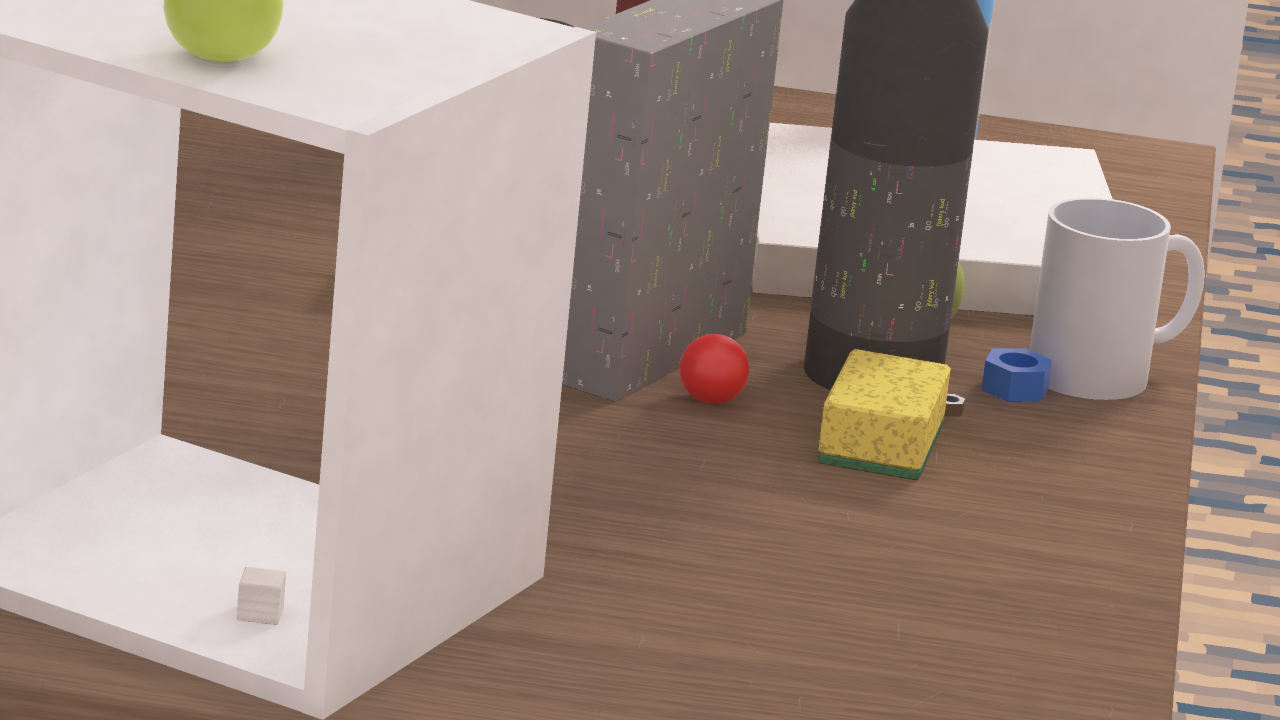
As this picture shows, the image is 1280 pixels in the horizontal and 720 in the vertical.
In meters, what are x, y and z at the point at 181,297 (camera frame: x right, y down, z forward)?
(-0.289, -0.039, 2.812)

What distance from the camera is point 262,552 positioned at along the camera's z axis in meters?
2.437

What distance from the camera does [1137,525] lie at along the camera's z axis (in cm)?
262.0

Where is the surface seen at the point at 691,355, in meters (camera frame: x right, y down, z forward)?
(0.031, -0.003, 2.714)

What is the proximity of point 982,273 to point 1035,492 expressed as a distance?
29.6 cm

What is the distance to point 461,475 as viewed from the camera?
2351mm

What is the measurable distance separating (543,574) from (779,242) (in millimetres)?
498

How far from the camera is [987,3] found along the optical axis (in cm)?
312.0

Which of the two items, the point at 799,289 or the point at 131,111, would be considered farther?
the point at 799,289

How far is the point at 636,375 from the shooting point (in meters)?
2.733

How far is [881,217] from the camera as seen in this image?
271.9 centimetres

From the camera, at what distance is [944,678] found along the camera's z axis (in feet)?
7.877

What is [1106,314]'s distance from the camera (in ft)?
9.117

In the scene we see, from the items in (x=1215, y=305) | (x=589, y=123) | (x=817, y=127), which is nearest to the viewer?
(x=589, y=123)

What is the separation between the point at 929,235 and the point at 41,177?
60.0 centimetres

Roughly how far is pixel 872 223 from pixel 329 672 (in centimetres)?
59.0

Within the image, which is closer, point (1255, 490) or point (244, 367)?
point (244, 367)
